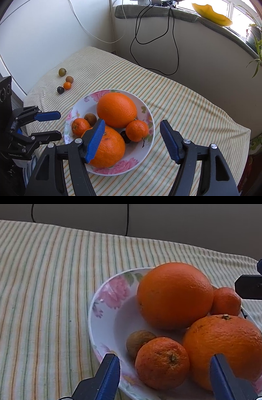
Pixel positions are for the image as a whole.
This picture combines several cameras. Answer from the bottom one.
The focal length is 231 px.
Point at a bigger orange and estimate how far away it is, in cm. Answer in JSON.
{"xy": [175, 294], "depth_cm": 19.5}
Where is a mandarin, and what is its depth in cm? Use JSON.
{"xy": [162, 363], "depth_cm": 15.2}
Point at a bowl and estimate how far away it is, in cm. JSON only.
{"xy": [109, 309], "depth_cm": 20.0}
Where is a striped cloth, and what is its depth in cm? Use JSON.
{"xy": [19, 275], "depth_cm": 22.0}
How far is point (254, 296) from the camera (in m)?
0.166
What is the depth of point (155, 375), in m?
0.152
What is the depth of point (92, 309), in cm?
17.9
